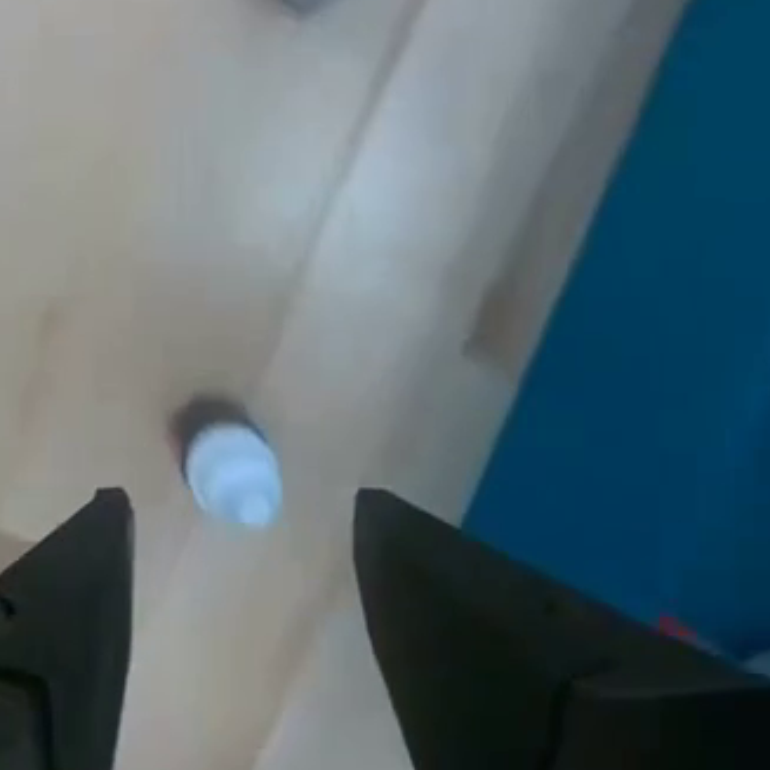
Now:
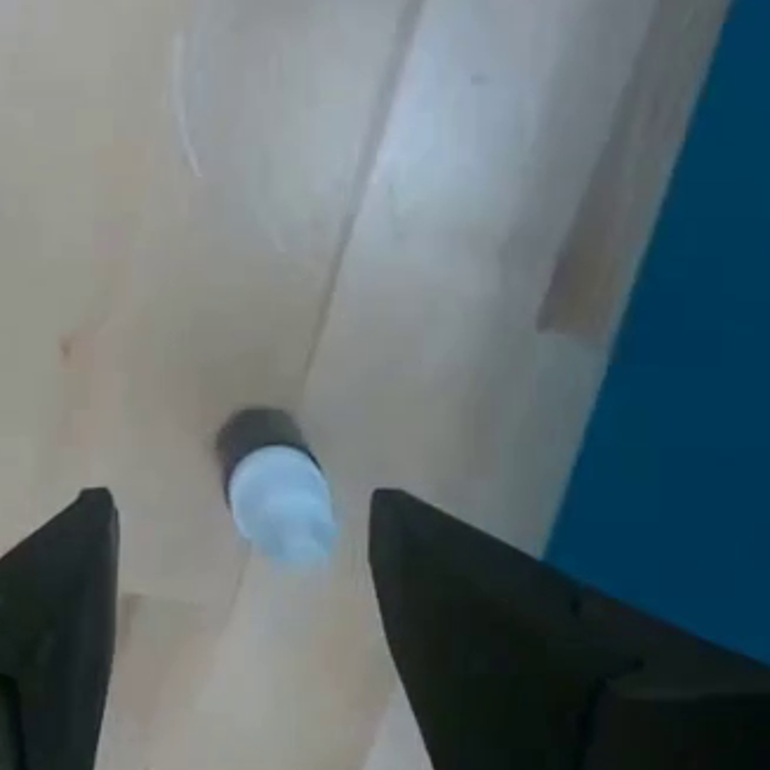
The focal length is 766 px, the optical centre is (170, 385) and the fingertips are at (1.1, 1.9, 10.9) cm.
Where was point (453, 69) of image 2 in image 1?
[418, 118]
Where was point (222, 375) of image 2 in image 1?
[182, 362]
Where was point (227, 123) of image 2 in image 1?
[216, 137]
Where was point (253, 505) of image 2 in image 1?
[208, 478]
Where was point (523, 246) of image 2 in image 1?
[458, 282]
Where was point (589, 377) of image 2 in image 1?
[501, 402]
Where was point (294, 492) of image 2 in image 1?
[248, 469]
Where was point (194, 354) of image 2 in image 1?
[162, 337]
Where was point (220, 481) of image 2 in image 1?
[175, 454]
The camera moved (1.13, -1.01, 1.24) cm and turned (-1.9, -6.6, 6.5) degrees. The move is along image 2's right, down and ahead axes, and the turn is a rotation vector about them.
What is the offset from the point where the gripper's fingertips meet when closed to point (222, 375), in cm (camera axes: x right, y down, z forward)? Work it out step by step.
Same point in image 1: (182, 362)
Lens distortion: small
Without the rotation = (182, 362) rotated by (1.9, 6.6, -6.5) degrees = (267, 330)
Disparity in x = 267 − 222 = 45 px
Pixels from centre = 267 − 170 = 97 px
Depth = (focal length × move right − pixels from centre × move ahead) / disparity = (766 × 1.13 − 97 × 1.24) / 45 = (865.58 − 120.28) / 45 = 745.3 / 45 = 16.6 cm
Right of the camera = (x − centre x) × depth / focal length = (222 − 170) × 16.6 / 766 = 1.1 cm
Down from the camera = (y − centre y) × depth / focal length = (375 − 385) × 16.6 / 766 = -0.2 cm
From the fingertips = (right, down, depth) − fingertips = (1.1, -0.2, 16.6) − (1.1, 1.9, 10.9) = (0.0, -2.1, 5.7) cm
Is that point where the fingertips would close? no
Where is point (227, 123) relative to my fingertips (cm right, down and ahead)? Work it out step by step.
Same point in image 1: (216, 137)
Lens distortion: small
Without the rotation = (216, 137) rotated by (1.9, 6.6, -6.5) degrees = (276, 97)
Disparity in x = 276 − 227 = 49 px
Pixels from centre = 276 − 170 = 106 px
Depth = (focal length × move right − pixels from centre × move ahead) / disparity = (766 × 1.13 − 106 × 1.24) / 49 = (865.58 − 131.44) / 49 = 734.14 / 49 = 15.0 cm
Right of the camera = (x − centre x) × depth / focal length = (227 − 170) × 15.0 / 766 = 1.1 cm
Down from the camera = (y − centre y) × depth / focal length = (123 − 385) × 15.0 / 766 = -5.1 cm
From the fingertips = (right, down, depth) − fingertips = (1.1, -5.1, 15.0) − (1.1, 1.9, 10.9) = (0.0, -7.0, 4.1) cm
Is that point where the fingertips would close? no
